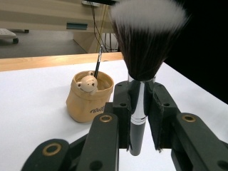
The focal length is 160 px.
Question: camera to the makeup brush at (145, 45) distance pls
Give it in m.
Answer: 0.066 meters.

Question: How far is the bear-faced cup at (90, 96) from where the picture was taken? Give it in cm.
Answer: 26.7 centimeters.

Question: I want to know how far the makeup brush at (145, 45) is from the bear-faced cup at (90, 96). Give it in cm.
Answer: 21.2 centimeters.

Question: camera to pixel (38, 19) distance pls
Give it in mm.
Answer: 1322 millimeters.

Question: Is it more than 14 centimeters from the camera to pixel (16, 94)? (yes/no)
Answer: Yes.

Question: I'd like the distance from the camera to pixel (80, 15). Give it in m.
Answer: 1.485 meters.

